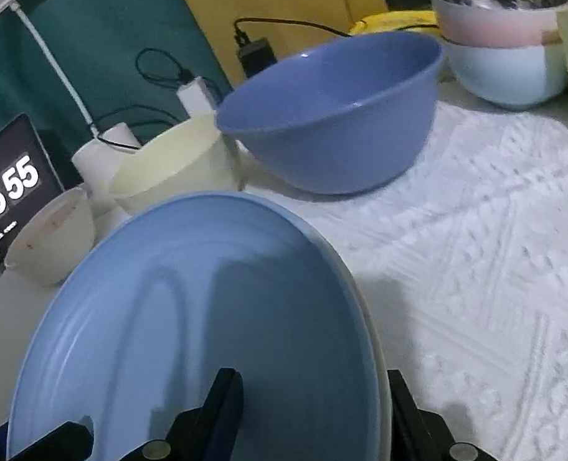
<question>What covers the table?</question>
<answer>a white textured cloth</answer>
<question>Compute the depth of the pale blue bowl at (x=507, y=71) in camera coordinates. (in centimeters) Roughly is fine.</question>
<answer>around 23 cm</answer>
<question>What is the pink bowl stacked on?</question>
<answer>a light blue bowl</answer>
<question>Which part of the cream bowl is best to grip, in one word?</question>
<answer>rim</answer>
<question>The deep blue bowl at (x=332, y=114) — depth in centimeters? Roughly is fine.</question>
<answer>around 19 cm</answer>
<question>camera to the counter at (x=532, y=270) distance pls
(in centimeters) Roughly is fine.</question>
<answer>around 17 cm</answer>
